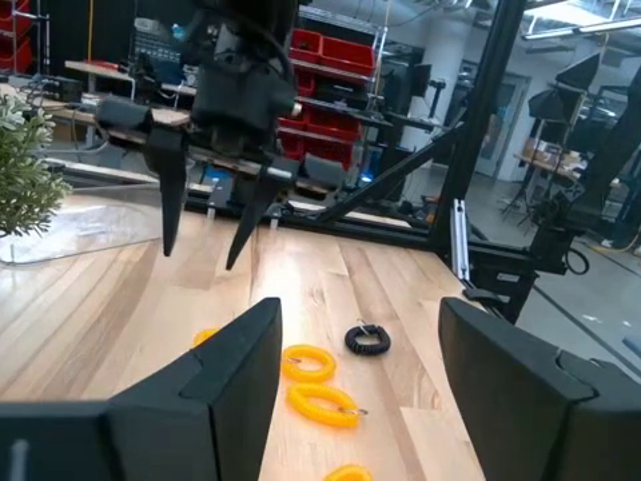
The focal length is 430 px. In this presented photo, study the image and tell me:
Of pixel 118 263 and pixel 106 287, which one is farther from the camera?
pixel 118 263

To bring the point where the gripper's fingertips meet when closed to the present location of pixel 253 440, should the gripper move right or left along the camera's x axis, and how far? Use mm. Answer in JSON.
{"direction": "left", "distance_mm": 23}

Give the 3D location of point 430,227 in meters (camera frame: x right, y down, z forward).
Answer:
(0.211, -0.024, 0.828)

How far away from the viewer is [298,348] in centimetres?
42.6

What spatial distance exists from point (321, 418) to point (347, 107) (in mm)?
3567

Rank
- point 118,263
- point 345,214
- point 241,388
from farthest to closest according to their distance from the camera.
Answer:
point 345,214
point 118,263
point 241,388

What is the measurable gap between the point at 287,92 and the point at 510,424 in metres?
0.26

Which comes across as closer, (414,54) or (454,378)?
(454,378)

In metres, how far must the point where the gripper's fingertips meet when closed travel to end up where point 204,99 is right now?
0.22

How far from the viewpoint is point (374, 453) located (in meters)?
0.32

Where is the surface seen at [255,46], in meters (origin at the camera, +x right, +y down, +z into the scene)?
(-0.045, -0.135, 0.302)

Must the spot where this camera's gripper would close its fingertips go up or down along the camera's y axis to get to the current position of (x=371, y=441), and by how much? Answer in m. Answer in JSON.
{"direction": "down", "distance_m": 0.137}

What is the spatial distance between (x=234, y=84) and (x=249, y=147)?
0.06 meters

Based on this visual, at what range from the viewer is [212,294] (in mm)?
496

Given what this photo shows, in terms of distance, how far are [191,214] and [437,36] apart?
13.545 feet

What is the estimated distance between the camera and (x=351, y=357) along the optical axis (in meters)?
0.44

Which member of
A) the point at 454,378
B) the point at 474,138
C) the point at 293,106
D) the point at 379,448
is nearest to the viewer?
the point at 454,378

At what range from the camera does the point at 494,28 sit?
697 millimetres

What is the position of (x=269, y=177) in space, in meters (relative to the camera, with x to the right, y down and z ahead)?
(-0.038, -0.047, 0.321)

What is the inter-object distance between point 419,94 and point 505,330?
4135mm

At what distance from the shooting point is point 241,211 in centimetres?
75.1

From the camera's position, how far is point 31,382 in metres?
0.32

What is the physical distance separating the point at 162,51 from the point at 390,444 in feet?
14.45

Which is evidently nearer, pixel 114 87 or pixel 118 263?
pixel 118 263

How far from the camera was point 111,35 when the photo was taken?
390.0cm

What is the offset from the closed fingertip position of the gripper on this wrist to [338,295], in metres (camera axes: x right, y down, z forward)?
(0.012, 0.052, 0.453)

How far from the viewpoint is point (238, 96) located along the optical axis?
0.899ft
